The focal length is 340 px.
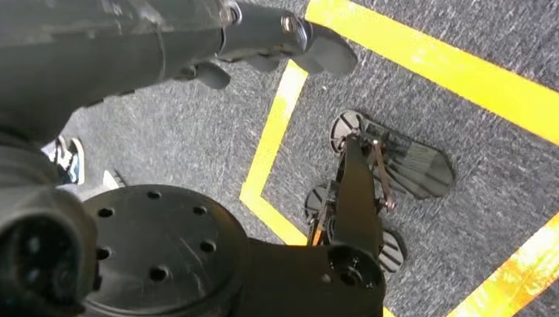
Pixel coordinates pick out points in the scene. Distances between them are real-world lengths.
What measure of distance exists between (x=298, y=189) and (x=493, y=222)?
14.30 inches

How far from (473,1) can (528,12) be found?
0.066 metres

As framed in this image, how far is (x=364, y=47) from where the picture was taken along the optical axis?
57.0 centimetres

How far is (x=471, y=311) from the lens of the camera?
54.5cm

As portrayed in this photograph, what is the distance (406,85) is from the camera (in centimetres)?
53.4

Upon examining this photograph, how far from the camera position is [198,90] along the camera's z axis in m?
0.905

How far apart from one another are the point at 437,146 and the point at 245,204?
50.3cm

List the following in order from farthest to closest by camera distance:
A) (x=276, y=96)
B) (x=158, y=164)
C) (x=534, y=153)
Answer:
1. (x=158, y=164)
2. (x=276, y=96)
3. (x=534, y=153)

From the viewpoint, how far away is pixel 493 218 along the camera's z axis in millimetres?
496

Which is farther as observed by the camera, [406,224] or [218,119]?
[218,119]

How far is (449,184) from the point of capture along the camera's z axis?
1.693 ft

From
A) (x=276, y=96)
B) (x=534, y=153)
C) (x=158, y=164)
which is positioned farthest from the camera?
(x=158, y=164)

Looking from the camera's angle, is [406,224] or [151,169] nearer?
[406,224]

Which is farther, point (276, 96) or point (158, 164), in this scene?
point (158, 164)

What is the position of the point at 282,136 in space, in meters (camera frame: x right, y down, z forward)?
(0.005, -0.048, 0.737)

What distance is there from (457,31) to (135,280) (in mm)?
512

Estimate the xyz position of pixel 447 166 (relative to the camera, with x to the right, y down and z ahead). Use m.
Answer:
(0.252, 0.012, 0.511)

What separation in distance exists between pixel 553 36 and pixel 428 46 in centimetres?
14.4

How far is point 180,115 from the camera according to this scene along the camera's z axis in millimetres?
986

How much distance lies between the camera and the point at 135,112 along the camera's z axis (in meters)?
1.167

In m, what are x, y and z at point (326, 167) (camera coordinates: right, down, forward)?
(0.093, 0.017, 0.674)

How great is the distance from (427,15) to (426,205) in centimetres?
29.2

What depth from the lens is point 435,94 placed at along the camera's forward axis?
510 millimetres
